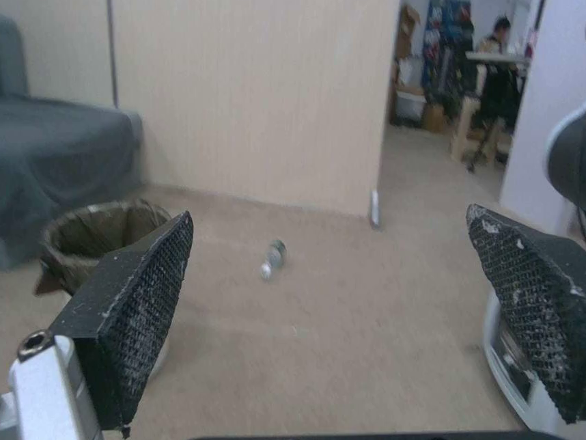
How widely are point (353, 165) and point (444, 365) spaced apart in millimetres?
852

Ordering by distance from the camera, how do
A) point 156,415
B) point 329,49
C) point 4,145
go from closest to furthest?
1. point 156,415
2. point 4,145
3. point 329,49

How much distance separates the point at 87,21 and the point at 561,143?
1.692 meters

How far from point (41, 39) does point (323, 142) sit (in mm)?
1286

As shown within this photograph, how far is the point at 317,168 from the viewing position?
4.981ft

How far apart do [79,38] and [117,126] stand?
379 millimetres

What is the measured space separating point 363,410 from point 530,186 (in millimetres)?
1355

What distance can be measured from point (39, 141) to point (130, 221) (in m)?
0.474

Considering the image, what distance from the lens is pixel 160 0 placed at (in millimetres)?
1349

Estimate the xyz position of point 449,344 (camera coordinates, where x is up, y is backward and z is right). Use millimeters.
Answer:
(-235, -827, 394)

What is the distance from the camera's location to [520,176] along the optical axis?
1556 millimetres

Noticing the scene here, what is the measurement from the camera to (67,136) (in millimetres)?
1128

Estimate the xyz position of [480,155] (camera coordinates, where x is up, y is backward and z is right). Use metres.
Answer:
(0.404, -2.730, 1.575)

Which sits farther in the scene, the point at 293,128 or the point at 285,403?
the point at 293,128

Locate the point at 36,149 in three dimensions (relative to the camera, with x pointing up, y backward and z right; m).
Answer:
(0.155, -0.993, -0.756)

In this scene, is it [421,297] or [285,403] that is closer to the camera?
[285,403]

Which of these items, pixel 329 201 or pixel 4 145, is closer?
pixel 4 145

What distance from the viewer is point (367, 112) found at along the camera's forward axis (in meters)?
1.394

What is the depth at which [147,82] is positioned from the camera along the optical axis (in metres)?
1.481

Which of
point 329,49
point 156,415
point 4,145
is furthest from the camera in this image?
point 329,49

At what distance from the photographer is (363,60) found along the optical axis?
1322mm

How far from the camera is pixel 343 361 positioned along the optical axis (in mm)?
754

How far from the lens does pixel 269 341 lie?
79.6cm
